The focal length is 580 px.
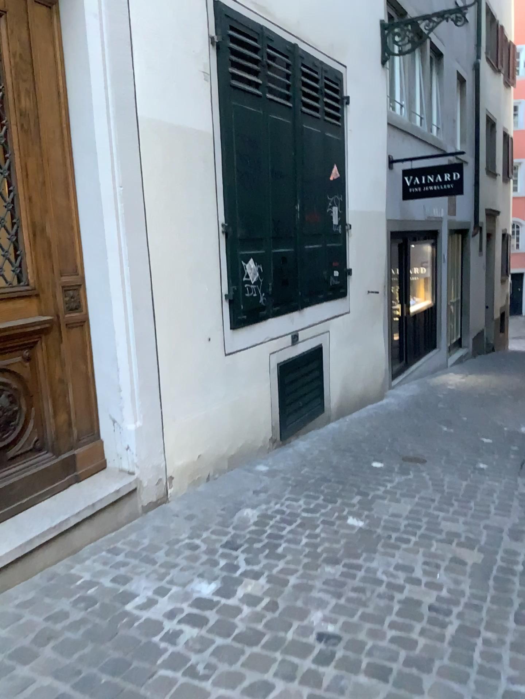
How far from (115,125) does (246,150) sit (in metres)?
1.16

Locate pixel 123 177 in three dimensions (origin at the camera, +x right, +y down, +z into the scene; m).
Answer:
(-0.69, -0.83, 2.93)

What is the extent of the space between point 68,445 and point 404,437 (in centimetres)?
300

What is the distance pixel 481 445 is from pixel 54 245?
144 inches

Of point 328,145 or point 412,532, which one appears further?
point 328,145

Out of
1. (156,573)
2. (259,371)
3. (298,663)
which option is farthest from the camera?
(259,371)

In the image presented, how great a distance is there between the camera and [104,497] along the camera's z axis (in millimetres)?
2865

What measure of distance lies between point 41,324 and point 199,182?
4.19ft

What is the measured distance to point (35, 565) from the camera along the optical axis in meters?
2.51

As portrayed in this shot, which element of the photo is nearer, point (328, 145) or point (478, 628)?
point (478, 628)

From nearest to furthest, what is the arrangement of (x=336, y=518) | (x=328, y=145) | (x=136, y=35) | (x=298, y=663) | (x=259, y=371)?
(x=298, y=663) → (x=136, y=35) → (x=336, y=518) → (x=259, y=371) → (x=328, y=145)

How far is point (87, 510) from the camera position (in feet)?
9.00

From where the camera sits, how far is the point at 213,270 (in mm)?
3602

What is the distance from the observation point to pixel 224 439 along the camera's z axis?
3830mm

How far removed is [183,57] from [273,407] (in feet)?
8.06

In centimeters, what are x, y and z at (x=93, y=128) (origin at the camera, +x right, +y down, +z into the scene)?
(-81, -103, 280)

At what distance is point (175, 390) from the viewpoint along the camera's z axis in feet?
10.9

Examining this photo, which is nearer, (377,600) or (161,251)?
(377,600)

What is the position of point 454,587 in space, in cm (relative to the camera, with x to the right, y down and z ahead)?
(83, 106, 252)

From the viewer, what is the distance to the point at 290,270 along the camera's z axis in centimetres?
452

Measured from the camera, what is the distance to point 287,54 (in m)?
4.24

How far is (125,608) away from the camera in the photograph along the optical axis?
2273mm

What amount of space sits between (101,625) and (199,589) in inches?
16.7
